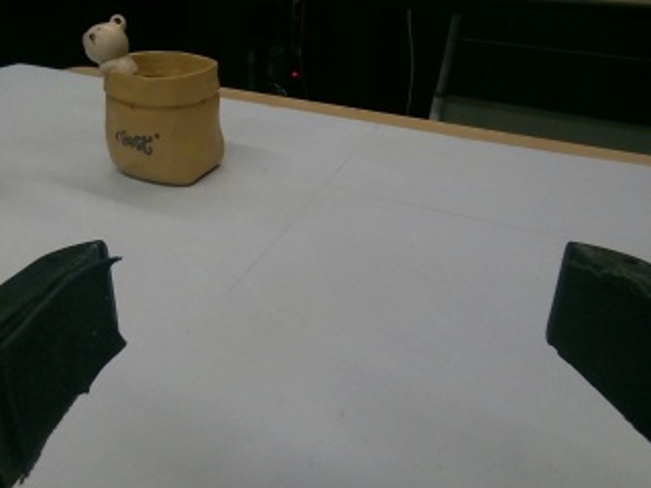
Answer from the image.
need distance the point at column 649, row 389 to the point at column 625, row 381
Give it in millimetres.
Answer:
4 mm
Tell me if the point at column 267, row 53 is farther away than the point at column 39, row 200.
A) No
B) Yes
Answer:
B
How distant is the point at column 267, row 53 from the point at column 631, row 106?
A) 2268 mm
B) 1394 mm
Answer:
B
